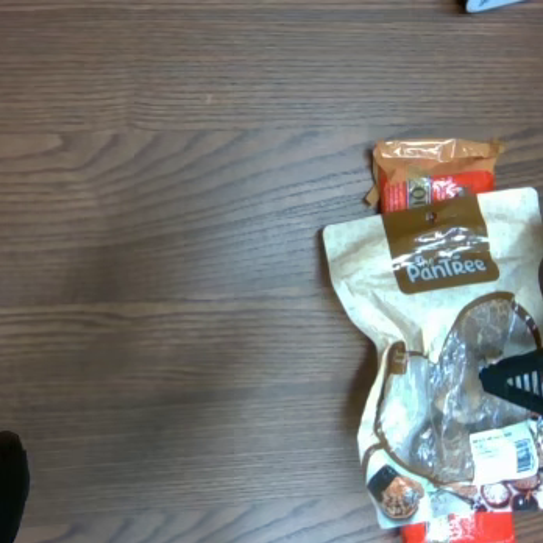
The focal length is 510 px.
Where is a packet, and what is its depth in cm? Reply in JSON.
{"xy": [434, 266], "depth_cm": 36.2}
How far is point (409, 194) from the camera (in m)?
0.37
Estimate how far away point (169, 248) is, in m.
0.38
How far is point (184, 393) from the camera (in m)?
0.38
